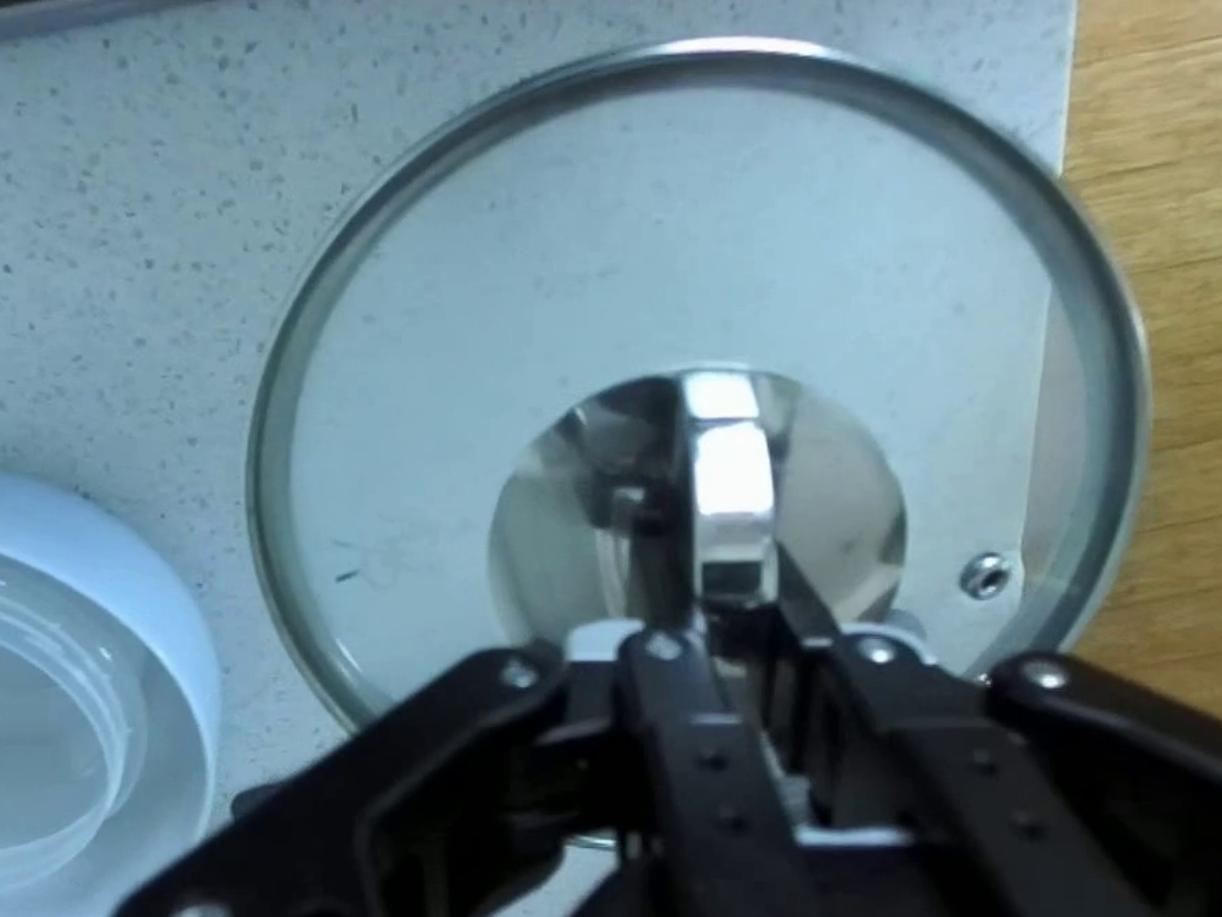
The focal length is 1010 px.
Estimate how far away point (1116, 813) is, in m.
0.110
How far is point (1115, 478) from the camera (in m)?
0.205
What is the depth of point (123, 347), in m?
0.317
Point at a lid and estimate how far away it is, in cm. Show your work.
Pixel: (710, 204)
Opposite edges: (258, 402), (1140, 331)
Size in pixels = √((1140 − 258)² + (402 − 331)²) = 885 px
True size ≈ 17.1 cm
Depth = focal length × true size / size in pixels = 1010 × 17.1 / 885 = 19.5 cm
